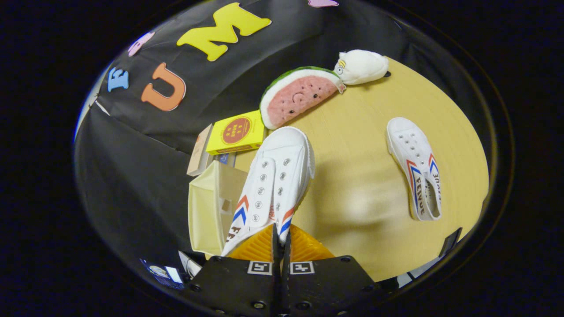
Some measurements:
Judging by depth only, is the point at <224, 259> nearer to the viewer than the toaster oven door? not in frame
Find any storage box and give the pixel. <210, 211>
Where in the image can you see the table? <352, 145>
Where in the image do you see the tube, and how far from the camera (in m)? not in frame
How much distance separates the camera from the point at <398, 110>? 0.263 m
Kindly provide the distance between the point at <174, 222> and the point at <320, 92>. 1.227 m
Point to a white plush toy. <362, 66>
